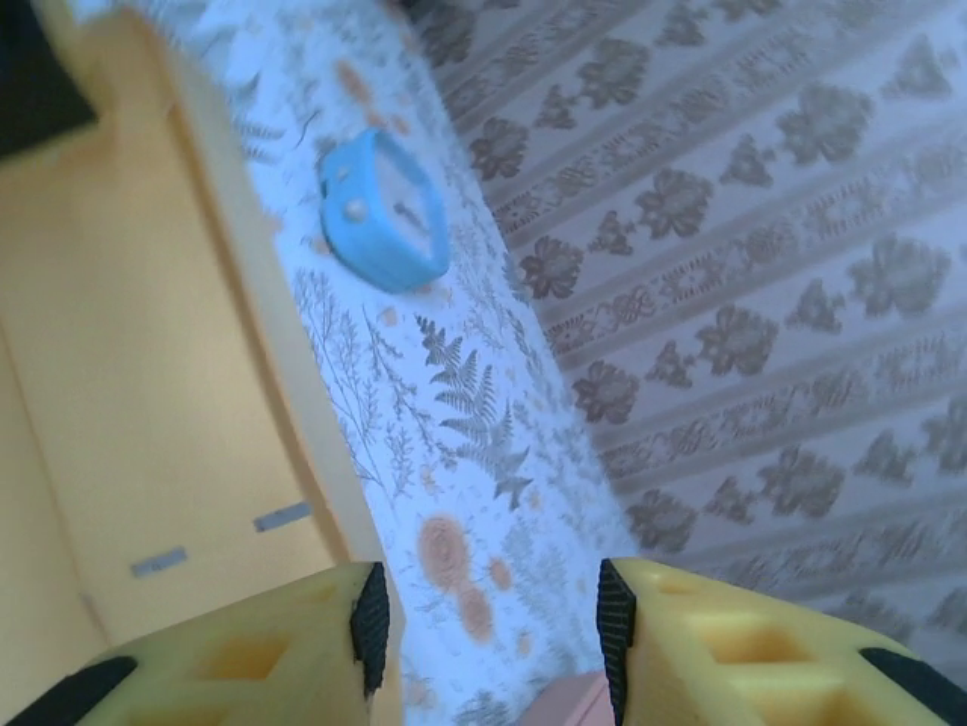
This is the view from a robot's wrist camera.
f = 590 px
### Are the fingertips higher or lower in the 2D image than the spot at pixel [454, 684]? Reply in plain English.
In the 2D image, the fingertips appear higher than the spot at pixel [454, 684].

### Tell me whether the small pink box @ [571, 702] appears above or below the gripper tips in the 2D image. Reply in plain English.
The small pink box @ [571, 702] appears below the gripper tips in the 2D image.

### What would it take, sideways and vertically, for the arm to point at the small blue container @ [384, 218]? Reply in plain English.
The horizontal and vertical correction to target the small blue container is 0.059 metres left and 0.002 metres up.

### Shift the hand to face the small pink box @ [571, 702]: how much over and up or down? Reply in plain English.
The planar move that aligns the end effector with the small pink box is 0.048 metres right and 0.248 metres down.

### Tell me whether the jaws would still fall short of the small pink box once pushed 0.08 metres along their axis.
yes

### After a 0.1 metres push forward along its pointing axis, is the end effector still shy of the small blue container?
yes

